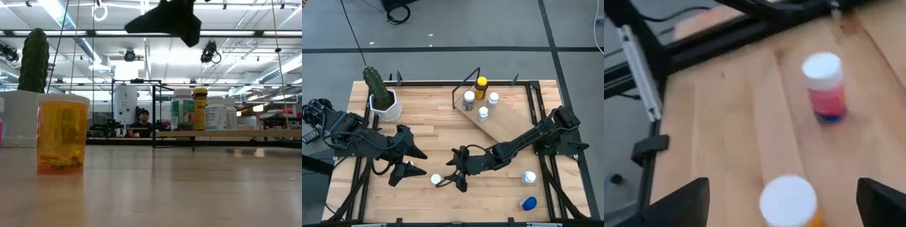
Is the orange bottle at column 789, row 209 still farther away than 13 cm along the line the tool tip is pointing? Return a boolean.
false
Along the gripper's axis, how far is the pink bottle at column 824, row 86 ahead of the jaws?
18.5 cm
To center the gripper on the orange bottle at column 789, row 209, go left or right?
right
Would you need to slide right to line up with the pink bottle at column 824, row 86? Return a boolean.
true
